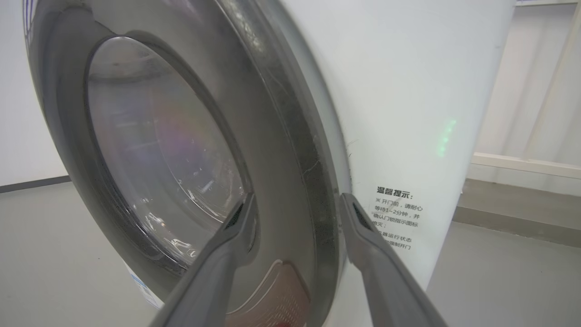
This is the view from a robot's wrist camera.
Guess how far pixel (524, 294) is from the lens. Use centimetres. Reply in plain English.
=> From the lens, pixel (524, 294) is about 57.0 centimeters away.
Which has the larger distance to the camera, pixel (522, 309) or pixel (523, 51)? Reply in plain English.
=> Comparing how far pixel (522, 309) and pixel (523, 51) are from the camera, the farther is pixel (523, 51).
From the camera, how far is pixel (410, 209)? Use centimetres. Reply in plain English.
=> Relative to the camera, pixel (410, 209) sits at a depth of 15.1 centimeters.
